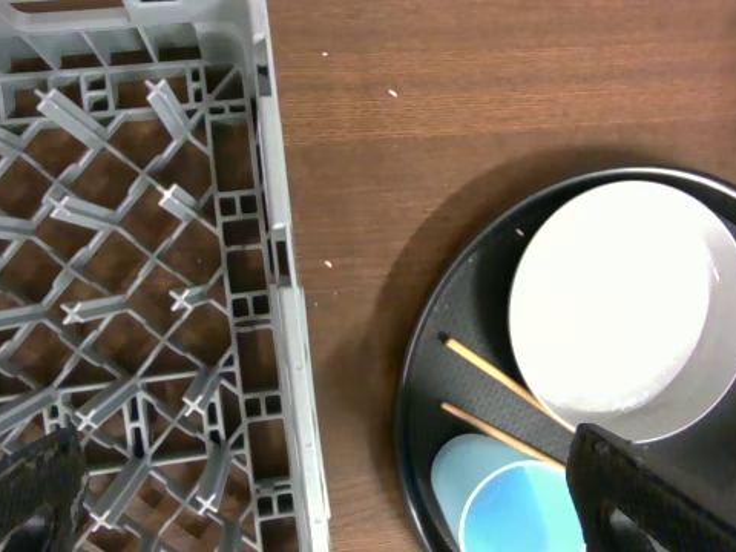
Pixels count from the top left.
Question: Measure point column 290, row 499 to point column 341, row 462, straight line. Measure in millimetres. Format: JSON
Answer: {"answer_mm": 43}

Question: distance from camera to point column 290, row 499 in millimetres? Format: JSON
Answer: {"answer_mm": 333}

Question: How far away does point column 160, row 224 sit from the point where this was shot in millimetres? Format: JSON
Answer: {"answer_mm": 325}

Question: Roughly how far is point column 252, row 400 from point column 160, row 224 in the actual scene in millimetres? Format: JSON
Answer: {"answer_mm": 134}

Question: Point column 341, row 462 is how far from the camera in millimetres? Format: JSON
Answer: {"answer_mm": 353}

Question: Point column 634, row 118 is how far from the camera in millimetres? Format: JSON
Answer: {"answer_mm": 393}

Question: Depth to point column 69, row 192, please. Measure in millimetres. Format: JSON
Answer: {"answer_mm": 307}

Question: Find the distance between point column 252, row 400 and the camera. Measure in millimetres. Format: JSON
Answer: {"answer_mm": 329}

